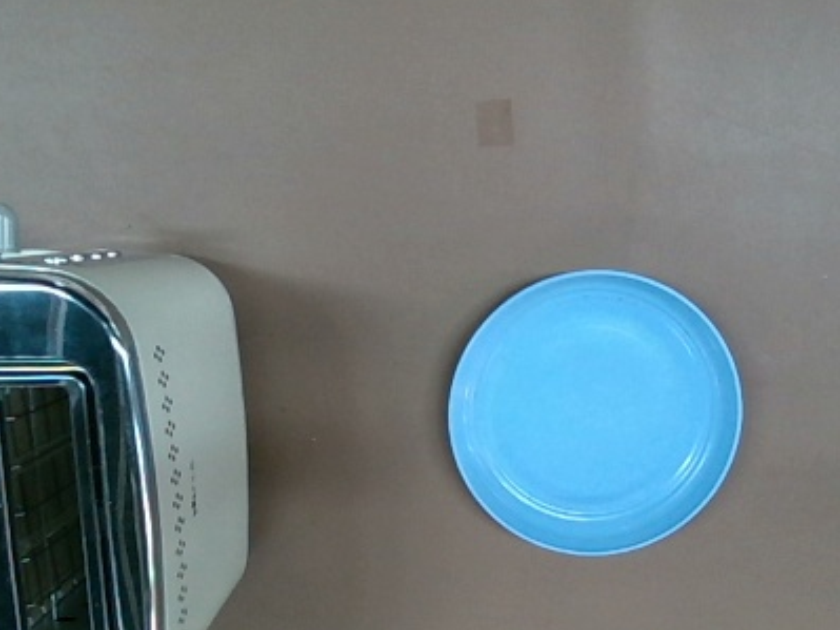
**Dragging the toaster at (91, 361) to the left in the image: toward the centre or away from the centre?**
away from the centre

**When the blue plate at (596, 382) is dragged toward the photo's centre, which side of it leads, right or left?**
left

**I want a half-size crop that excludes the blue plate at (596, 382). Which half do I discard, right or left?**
right

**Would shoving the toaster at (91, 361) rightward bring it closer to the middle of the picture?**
yes

